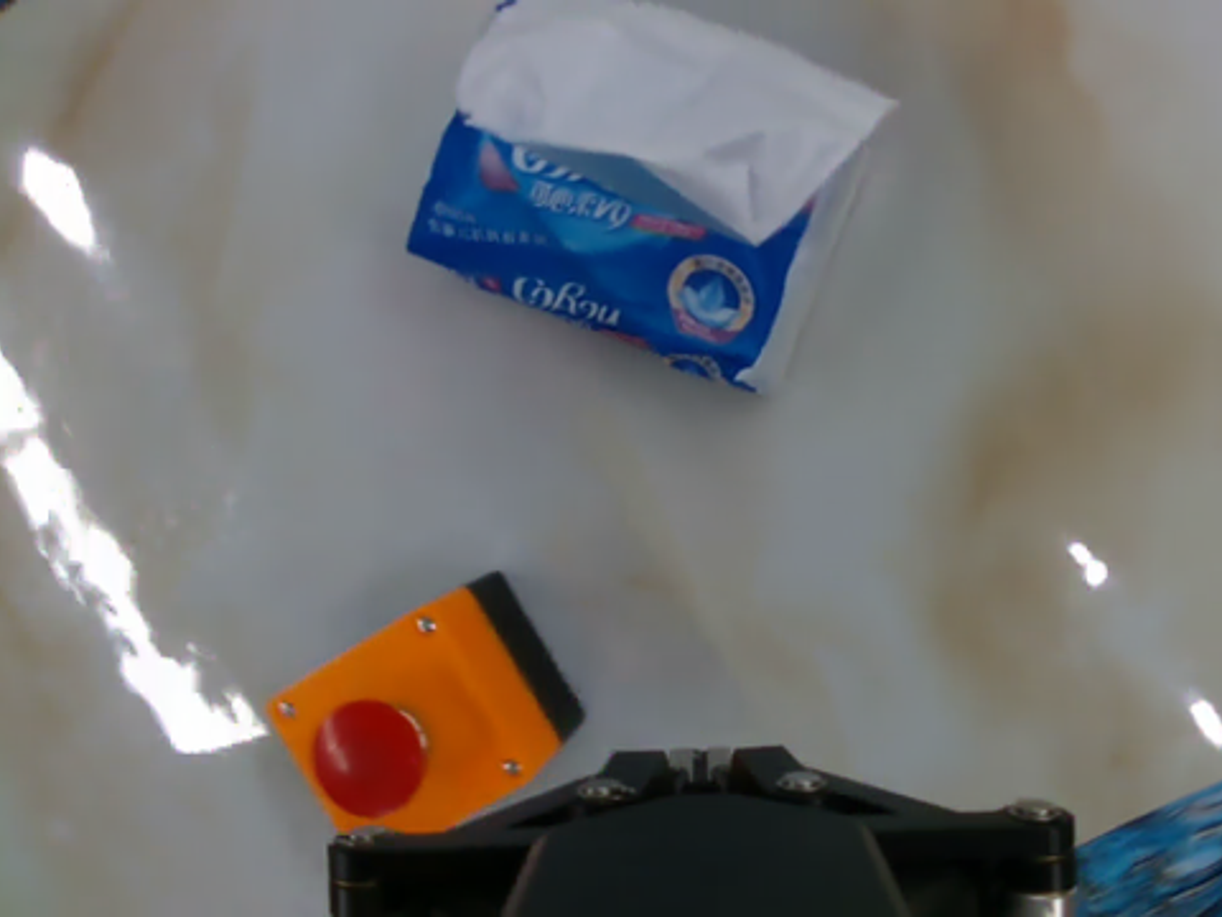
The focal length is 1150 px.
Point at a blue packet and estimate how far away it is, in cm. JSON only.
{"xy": [696, 294], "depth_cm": 38.1}
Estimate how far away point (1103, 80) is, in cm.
39.2
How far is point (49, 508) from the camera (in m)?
0.497
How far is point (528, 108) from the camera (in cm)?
37.5
